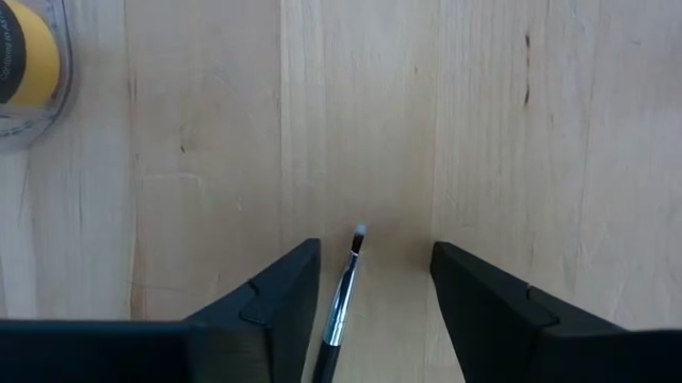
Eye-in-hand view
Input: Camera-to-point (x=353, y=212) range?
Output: The camera is 96 millimeters from point (x=353, y=212).
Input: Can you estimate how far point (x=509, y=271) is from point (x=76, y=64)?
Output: My estimate is 132 millimeters.
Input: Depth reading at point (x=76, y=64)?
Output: Roughly 91 millimeters.
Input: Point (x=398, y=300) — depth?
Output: It's 100 millimeters away.
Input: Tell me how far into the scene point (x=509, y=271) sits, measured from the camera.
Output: I'd estimate 98 millimeters.
